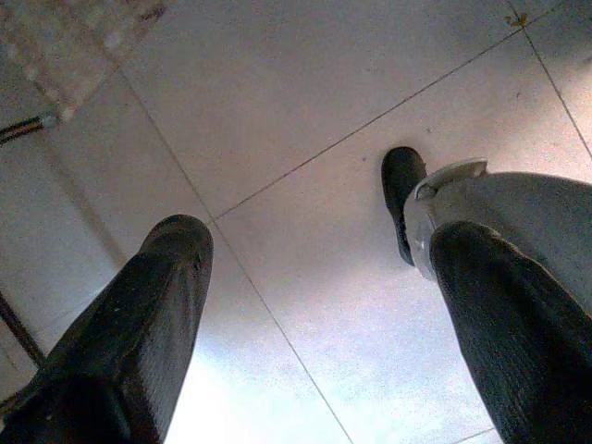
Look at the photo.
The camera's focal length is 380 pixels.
[INFO] the point at 99,267 depth (inches): 28
[INFO] the tiled floor seen at 305,119 to the point at 301,199 straight line (inches): 5
[INFO] the tiled floor seen at 305,119 distance from viewpoint (inches): 24
[INFO] viewer distance to the point at 213,220 (inches): 26
[INFO] lens-to-point at 301,199 distance (inches): 25
[INFO] the point at 195,90 depth from viewpoint (inches): 25
[INFO] depth separation the point at 166,363 to the point at 321,51 (inches): 21
